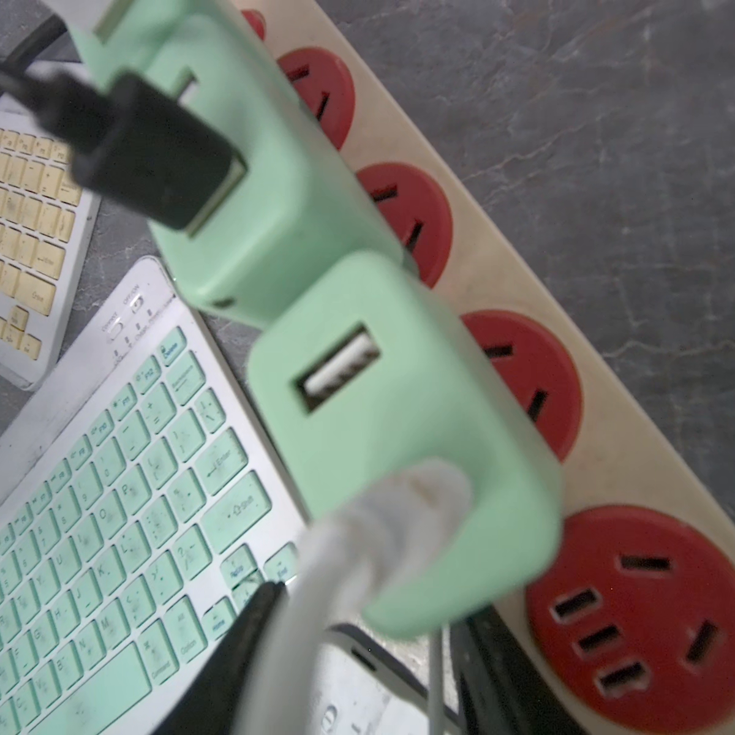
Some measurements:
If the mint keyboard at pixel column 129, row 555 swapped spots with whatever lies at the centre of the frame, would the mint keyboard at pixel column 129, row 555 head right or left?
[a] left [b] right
b
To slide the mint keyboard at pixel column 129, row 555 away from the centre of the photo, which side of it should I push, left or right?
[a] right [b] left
a
